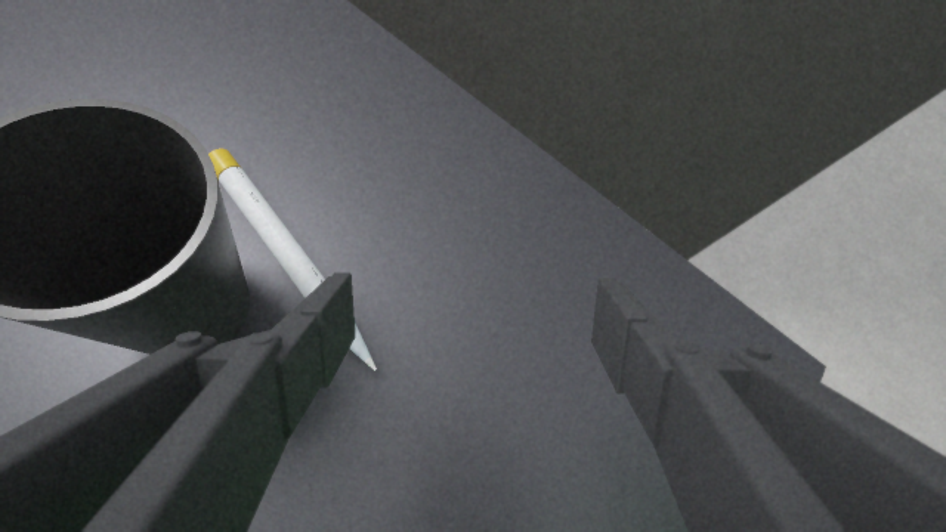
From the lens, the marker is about 233 millimeters away.
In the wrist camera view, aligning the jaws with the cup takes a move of 150 millimeters to the left and 13 millimeters up.
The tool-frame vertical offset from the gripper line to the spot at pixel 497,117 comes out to 55 millimeters up.
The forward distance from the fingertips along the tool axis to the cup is 52 millimeters.
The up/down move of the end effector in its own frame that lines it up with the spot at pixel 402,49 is 100 millimeters up.
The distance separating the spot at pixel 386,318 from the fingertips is 108 millimeters.
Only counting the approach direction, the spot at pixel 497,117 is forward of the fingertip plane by 196 millimeters.
